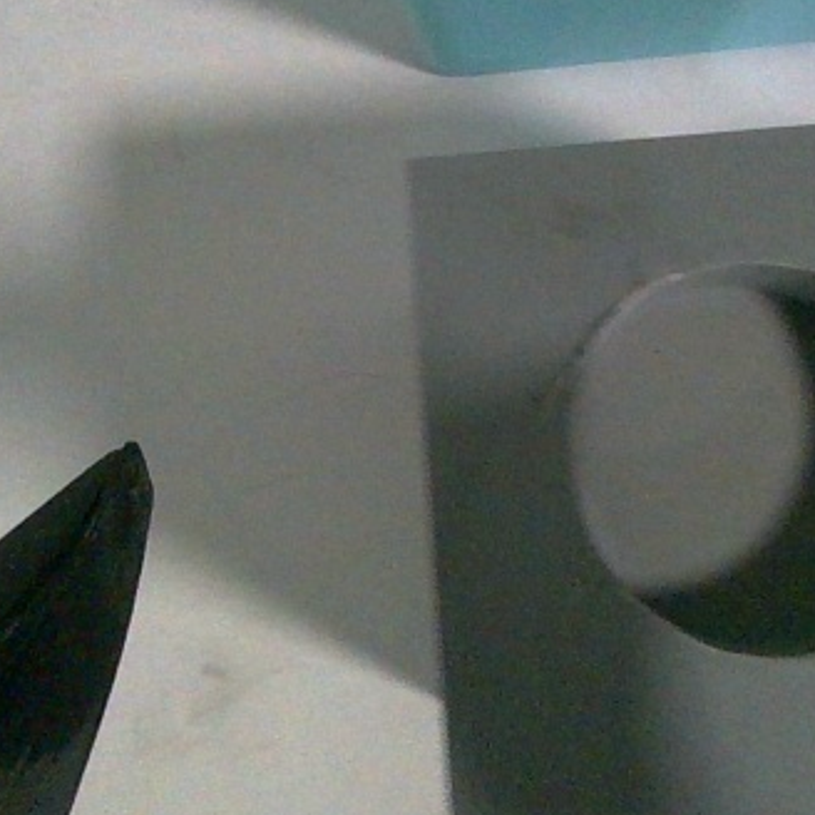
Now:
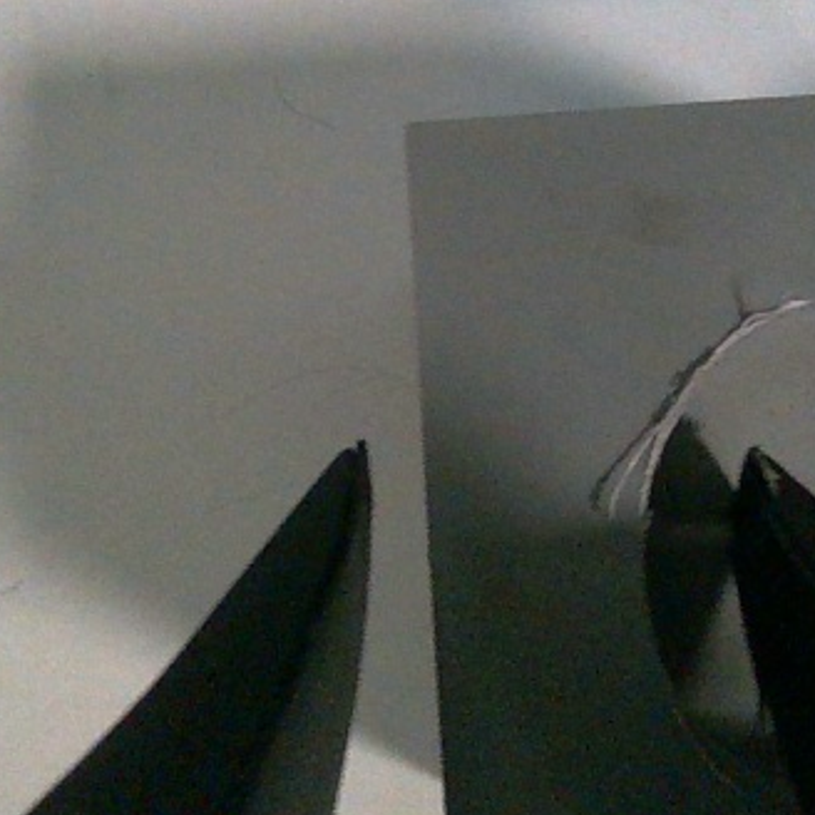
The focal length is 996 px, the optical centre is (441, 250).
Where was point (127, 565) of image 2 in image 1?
[185, 535]
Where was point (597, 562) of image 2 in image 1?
[538, 450]
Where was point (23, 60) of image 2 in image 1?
[106, 131]
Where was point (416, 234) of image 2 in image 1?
[414, 231]
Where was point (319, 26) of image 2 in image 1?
[344, 102]
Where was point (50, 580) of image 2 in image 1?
hidden
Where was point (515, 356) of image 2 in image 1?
[482, 312]
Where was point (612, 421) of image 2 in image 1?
[549, 354]
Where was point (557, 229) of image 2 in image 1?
[511, 227]
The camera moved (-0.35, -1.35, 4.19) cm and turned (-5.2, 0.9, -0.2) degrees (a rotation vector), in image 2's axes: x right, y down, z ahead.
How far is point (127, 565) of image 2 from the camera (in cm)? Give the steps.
In image 1: (185, 535)
Lens distortion: small
Without the rotation = (185, 535) rotated by (5.2, -0.9, 0.2) degrees = (173, 439)
Parallax in y = 439 − 565 = -126 px
Pixels from centre = 439 − 250 = 189 px
Depth = (focal length × move down − pixels from centre × move ahead) ÷ parallax = (996 × (-1.35) − 189 × 4.19) ÷ (-126) = (-1344.6 − 791.91) ÷ (-126) = -2136.51 ÷ (-126) = 17.0 cm
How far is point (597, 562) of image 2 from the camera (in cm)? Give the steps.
In image 1: (538, 450)
Lens distortion: small
Without the rotation = (538, 450) rotated by (5.2, -0.9, 0.2) degrees = (520, 357)
Parallax in y = 357 − 562 = -205 px
Pixels from centre = 357 − 250 = 107 px
Depth = (focal length × move down − pixels from centre × move ahead) ÷ parallax = (996 × (-1.35) − 107 × 4.19) ÷ (-205) = (-1344.6 − 448.33) ÷ (-205) = -1792.93 ÷ (-205) = 8.7 cm
